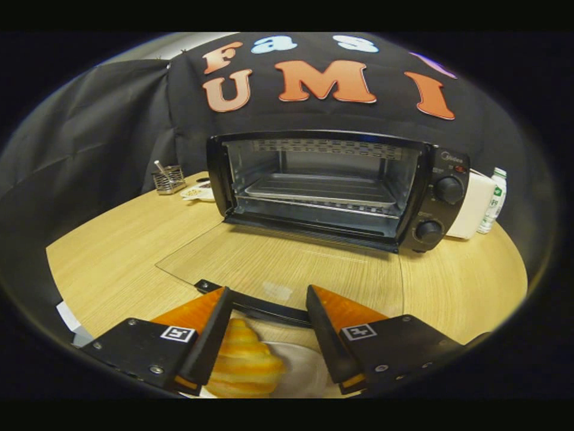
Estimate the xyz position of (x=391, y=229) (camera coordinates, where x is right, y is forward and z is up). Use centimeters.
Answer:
(14.9, 25.0, -2.1)

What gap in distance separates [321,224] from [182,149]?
1.142 metres

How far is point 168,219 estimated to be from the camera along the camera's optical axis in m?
0.407

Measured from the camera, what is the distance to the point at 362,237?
26.1 cm

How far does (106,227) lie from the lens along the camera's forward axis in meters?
0.369

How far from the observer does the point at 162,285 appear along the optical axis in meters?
0.211

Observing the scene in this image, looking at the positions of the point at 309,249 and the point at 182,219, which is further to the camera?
the point at 182,219

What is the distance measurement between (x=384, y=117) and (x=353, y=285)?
2.448ft

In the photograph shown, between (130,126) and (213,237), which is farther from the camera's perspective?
(130,126)

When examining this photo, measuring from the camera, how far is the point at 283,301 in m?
0.201

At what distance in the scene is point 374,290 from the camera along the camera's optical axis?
0.207 meters

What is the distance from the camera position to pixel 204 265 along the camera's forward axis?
25.8 cm

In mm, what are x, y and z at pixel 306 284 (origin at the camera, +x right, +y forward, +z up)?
(25, 225, -95)

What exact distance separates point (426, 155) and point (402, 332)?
20.3cm

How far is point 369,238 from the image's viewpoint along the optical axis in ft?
0.845

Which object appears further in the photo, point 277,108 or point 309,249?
point 277,108

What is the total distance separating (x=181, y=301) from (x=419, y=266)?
332mm
